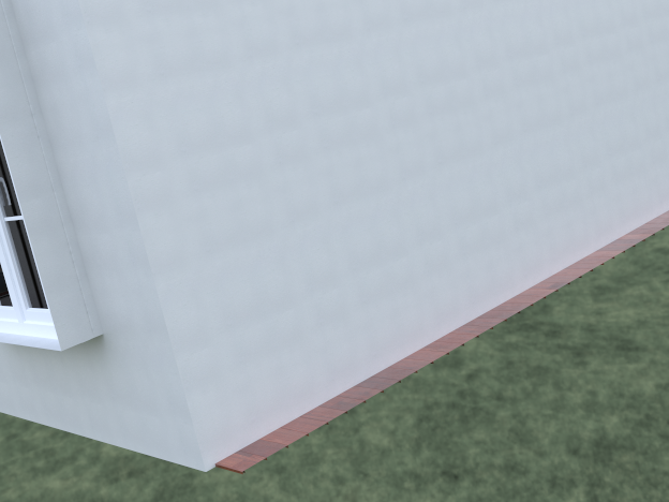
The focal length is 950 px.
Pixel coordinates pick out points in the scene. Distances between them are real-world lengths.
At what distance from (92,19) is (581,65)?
4067 millimetres

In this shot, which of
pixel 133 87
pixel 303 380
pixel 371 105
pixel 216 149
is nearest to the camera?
pixel 133 87

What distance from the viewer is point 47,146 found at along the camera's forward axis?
5.05 m

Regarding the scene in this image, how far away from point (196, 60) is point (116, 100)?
21.1 inches

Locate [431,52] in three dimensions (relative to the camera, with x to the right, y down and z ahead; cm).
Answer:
(62, -128, 607)

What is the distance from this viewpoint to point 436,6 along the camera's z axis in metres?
6.11

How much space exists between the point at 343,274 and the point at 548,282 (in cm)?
184

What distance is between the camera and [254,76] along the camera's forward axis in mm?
5114

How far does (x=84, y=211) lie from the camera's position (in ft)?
16.4

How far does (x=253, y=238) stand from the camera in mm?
5090

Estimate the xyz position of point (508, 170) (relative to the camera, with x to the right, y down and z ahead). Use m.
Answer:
(1.19, -0.56, 6.55)

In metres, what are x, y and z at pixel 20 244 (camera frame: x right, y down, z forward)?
(-2.43, -0.05, 7.26)

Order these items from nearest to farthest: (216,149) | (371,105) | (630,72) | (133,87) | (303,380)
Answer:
(133,87) < (216,149) < (303,380) < (371,105) < (630,72)

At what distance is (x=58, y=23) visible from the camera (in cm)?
461

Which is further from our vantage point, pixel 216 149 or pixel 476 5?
pixel 476 5

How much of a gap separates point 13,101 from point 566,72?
406cm

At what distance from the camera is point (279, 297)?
5.20 meters

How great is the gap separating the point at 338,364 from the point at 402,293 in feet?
2.16

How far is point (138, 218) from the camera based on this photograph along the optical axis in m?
4.63

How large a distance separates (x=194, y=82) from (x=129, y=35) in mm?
430

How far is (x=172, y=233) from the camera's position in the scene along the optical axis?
187 inches

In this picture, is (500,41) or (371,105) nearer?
(371,105)

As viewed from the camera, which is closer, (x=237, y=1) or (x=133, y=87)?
(x=133, y=87)
